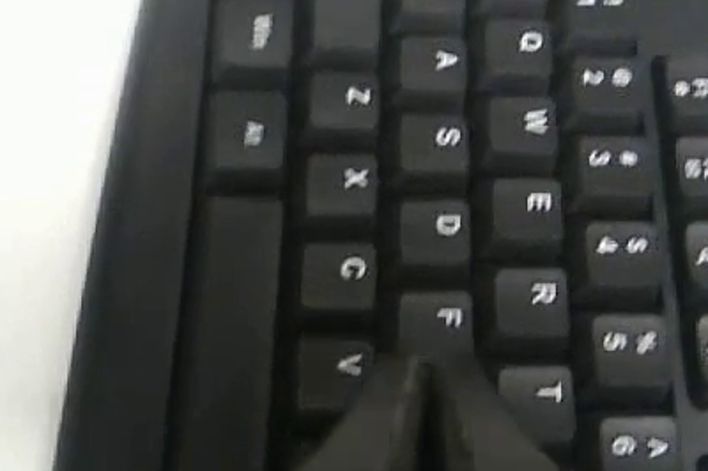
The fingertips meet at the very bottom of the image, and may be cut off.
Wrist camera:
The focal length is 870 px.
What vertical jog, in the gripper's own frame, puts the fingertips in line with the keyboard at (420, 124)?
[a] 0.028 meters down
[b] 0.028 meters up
b
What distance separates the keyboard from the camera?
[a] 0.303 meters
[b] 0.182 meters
b
